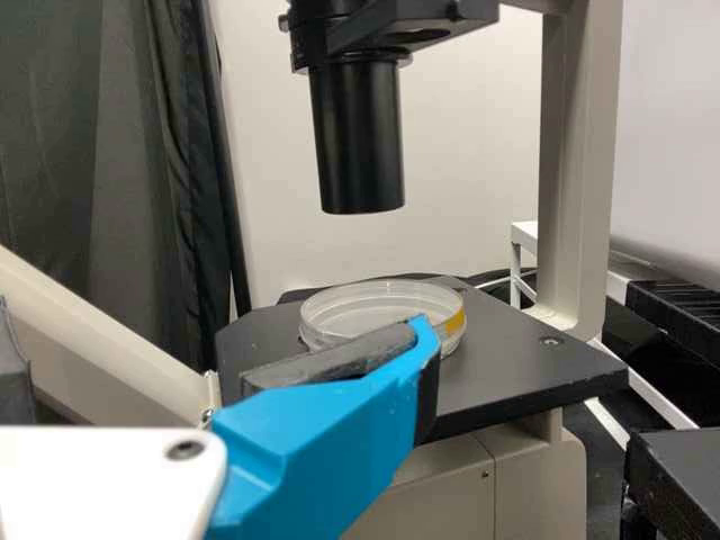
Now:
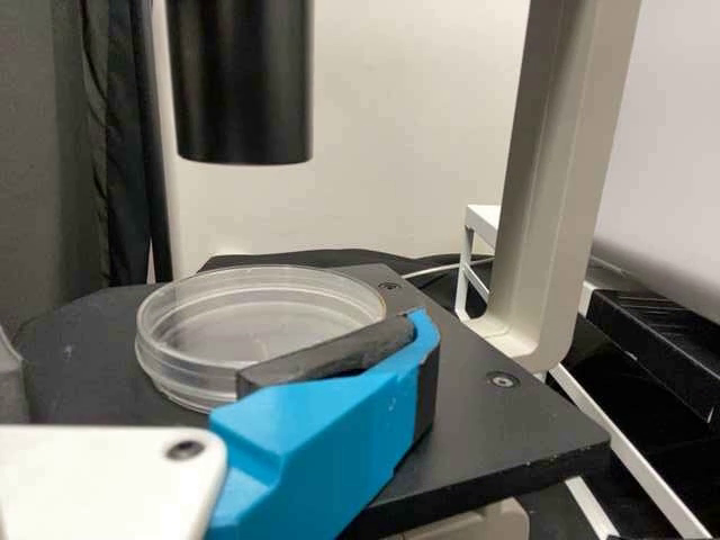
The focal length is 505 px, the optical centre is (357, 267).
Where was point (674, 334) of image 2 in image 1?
[696, 309]
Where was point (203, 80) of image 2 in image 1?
[338, 163]
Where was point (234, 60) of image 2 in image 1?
[357, 150]
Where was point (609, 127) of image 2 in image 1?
[609, 156]
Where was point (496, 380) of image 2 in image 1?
[547, 342]
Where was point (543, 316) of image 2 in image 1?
[579, 298]
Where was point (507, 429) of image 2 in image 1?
[555, 367]
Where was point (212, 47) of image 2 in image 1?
[343, 144]
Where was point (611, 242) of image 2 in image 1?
[638, 241]
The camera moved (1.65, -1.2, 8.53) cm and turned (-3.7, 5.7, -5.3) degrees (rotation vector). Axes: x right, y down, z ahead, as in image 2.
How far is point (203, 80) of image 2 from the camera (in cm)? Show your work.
Match in image 1: (338, 163)
Lens distortion: small
With the camera's turn undone = (338, 163) rotated by (3.7, -5.7, 5.3) degrees = (298, 124)
Disparity in x = 298 - 203 = 95 px
Pixels from centre = 298 - 357 = -59 px
Depth = (focal length * move right - pixels from centre * move ahead) / disparity = (505 * 1.65 - (-59) * 8.53) / 95 = (833.25 - (-503.27)) / 95 = 1336.52 / 95 = 14.1 cm
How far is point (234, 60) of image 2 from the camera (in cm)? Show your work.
Match in image 1: (357, 150)
Lens distortion: small
With the camera's turn undone = (357, 150) rotated by (3.7, -5.7, 5.3) degrees = (319, 113)
Disparity in x = 319 - 234 = 85 px
Pixels from centre = 319 - 357 = -38 px
Depth = (focal length * move right - pixels from centre * move ahead) / disparity = (505 * 1.65 - (-38) * 8.53) / 85 = (833.25 - (-324.14)) / 85 = 1157.39 / 85 = 13.6 cm
